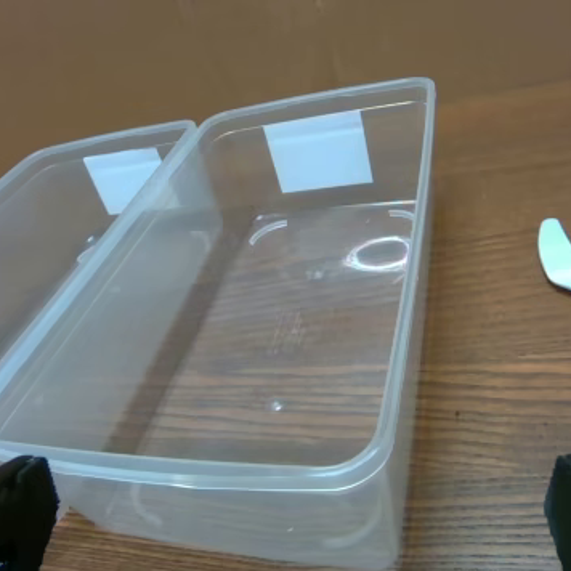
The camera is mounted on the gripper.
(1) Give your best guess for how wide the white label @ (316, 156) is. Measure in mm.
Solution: 80 millimeters.
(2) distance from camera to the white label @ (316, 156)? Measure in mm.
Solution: 429 millimeters.
